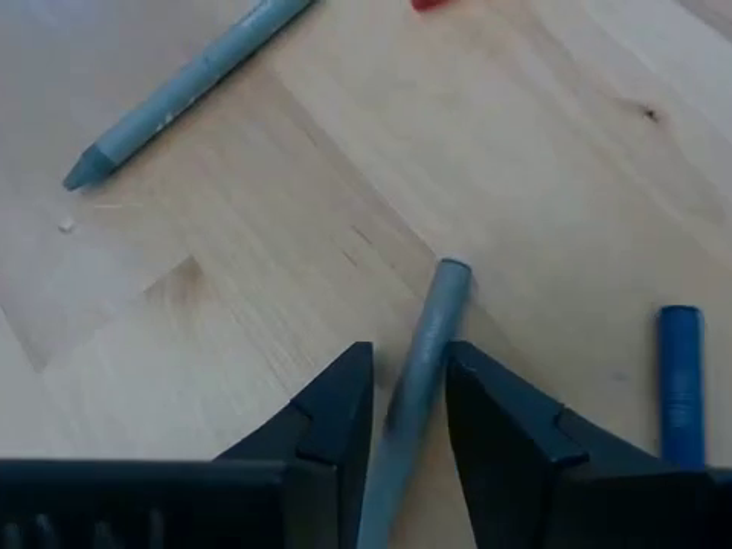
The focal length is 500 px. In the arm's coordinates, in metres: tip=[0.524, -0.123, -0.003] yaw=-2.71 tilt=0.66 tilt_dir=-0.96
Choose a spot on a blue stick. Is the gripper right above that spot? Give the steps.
Blue stick: at (679, 319)
Going straight down, the gripper lands at: (413, 365)
Gap right in the image ≈ 0.053 m
Gap up in the image ≈ 0.007 m
Image right, in the arm's axes = (cos(yaw), sin(yaw)) = (cos(-2.71), sin(-2.71)) = (-0.908, -0.418)
Image up, in the arm's axes = (-sin(yaw), cos(yaw)) = (0.418, -0.908)
Move = gap right * image right + gap up * image up = 0.053 * (-0.908, -0.418) + 0.007 * (0.418, -0.908) = (-0.045, -0.029) m
Target = tip + move = (0.524, -0.123) + (-0.045, -0.029) = (0.479, -0.152) m
Length of the move = sqrt((-0.045)^2 + (-0.029)^2) = 0.054 m
Lined up (within 0.02 m)? 0.054 >= 0.02, so no
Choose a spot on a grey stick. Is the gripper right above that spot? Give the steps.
Grey stick: at (415, 391)
Going straight down, the gripper lands at: (413, 365)
Gap right in the image ≈ 0.000 m
Gap up in the image ≈ -0.007 m
Image right, in the arm's axes = (cos(yaw), sin(yaw)) = (cos(-2.71), sin(-2.71)) = (-0.908, -0.418)
Image up, in the arm's axes = (-sin(yaw), cos(yaw)) = (0.418, -0.908)
Move = gap right * image right + gap up * image up = 0.000 * (-0.908, -0.418) + (-0.007) * (0.418, -0.908) = (-0.003, 0.006) m
Target = tip + move = (0.524, -0.123) + (-0.003, 0.006) = (0.521, -0.117) m
Length of the move = sqrt((-0.003)^2 + 0.006^2) = 0.007 m
Lined up (within 0.02 m)? 0.007 < 0.02, so yes
